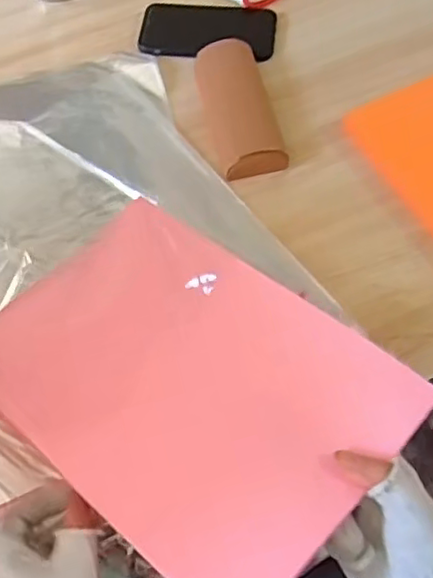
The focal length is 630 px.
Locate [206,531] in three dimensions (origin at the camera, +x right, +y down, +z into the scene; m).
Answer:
(-0.007, 0.169, 0.436)

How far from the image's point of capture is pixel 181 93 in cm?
68.2

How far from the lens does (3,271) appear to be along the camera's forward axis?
0.547 m

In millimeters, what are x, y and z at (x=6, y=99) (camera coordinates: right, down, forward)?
(-228, -205, 689)

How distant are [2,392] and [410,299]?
34.6cm

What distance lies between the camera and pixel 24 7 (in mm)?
778

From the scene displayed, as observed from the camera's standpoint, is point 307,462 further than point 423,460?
No

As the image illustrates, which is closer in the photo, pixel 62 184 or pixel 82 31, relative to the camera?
pixel 62 184

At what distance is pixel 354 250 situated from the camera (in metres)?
0.583

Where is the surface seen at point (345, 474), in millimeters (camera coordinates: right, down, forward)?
(80, 116, 394)

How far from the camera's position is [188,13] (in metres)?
0.755

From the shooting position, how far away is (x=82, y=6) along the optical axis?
775 mm

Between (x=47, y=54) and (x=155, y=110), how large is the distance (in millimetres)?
163

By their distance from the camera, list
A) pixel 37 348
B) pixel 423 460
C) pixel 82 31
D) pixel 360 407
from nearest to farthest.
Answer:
pixel 360 407 → pixel 37 348 → pixel 82 31 → pixel 423 460

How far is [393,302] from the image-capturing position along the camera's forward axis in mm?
559

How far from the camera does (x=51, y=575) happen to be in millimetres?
373

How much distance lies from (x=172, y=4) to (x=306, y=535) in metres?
0.623

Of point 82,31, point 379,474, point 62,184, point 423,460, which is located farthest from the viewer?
point 423,460

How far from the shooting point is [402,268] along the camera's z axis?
0.572m

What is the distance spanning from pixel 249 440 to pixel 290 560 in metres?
0.084

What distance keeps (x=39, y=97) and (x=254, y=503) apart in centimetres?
48.8

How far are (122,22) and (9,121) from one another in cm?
19.2

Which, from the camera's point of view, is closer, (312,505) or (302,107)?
(312,505)
